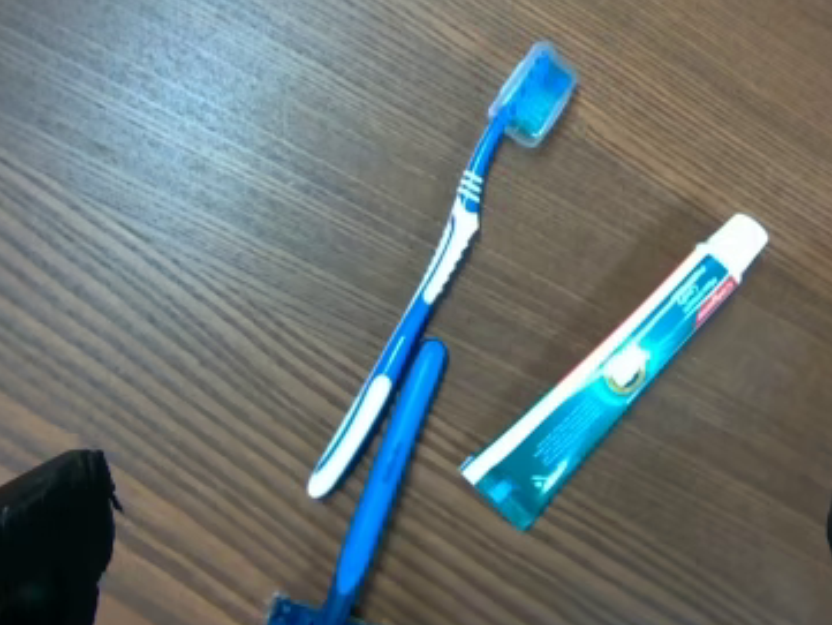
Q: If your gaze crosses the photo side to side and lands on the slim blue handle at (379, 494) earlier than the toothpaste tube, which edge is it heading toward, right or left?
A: right
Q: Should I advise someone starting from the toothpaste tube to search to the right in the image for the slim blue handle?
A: no
